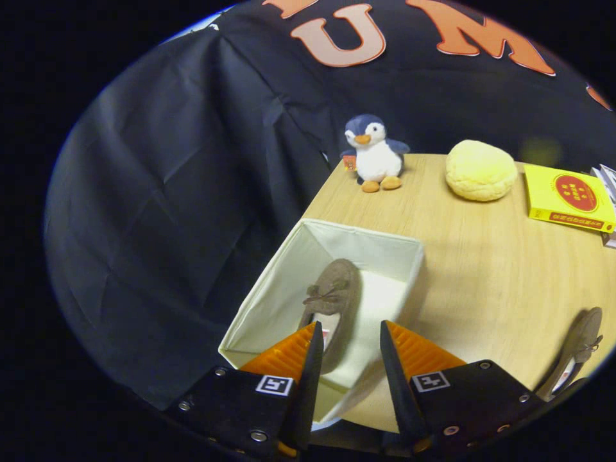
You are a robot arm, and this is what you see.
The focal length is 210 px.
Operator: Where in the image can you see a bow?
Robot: (x=330, y=298)
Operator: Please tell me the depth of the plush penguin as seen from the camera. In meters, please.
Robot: 0.465 metres.
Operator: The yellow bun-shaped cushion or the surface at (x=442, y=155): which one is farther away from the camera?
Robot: The surface at (x=442, y=155).
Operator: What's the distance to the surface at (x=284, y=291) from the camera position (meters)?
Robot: 0.310 metres.
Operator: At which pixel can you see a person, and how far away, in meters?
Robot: I don't see any person in this image.
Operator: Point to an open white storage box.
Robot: (x=382, y=247)
